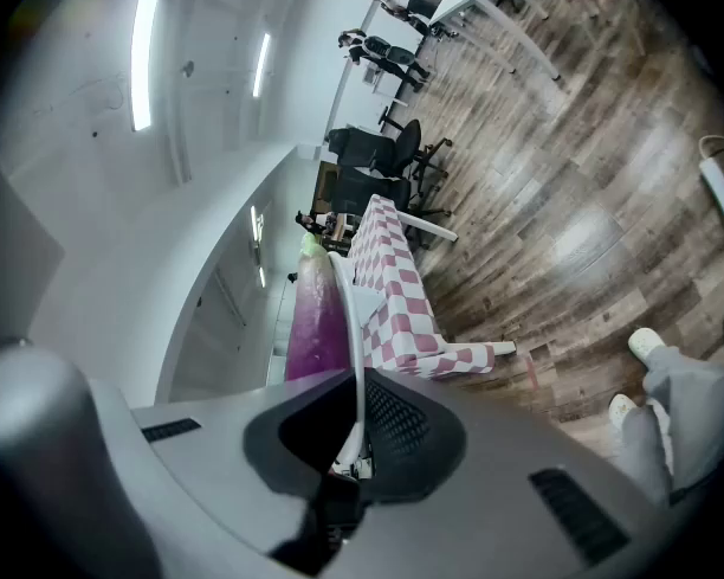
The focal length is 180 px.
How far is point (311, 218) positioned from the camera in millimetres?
2948

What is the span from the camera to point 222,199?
2.04 metres

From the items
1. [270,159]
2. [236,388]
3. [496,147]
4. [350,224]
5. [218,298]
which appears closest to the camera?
[496,147]

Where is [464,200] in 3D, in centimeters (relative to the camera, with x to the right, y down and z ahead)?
(84.1, -72.6, 125.5)

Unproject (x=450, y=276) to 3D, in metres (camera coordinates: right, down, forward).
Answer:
(0.709, -0.102, 1.350)

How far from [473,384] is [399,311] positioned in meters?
0.88

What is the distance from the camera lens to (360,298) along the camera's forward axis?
2.135 feet

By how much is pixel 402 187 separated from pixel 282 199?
4.98 metres

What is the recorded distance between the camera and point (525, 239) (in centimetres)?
77.3

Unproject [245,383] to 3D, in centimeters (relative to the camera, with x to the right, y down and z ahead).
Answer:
(-350.2, 283.7, 452.2)

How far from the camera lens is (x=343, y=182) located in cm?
171.0

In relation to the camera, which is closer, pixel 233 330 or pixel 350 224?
pixel 350 224

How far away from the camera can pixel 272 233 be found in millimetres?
5660

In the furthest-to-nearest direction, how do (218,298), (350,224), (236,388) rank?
(236,388) > (218,298) > (350,224)

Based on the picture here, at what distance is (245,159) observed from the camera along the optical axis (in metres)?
2.76

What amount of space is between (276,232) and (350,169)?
4.96 meters

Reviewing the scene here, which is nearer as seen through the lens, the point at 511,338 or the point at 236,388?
the point at 511,338

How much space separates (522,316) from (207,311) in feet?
16.48

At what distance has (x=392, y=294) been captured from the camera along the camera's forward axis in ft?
2.08

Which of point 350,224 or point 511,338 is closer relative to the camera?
point 511,338

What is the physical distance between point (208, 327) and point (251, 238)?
9.558 ft

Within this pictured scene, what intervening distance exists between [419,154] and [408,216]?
1.07 m

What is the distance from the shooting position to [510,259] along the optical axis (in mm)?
866
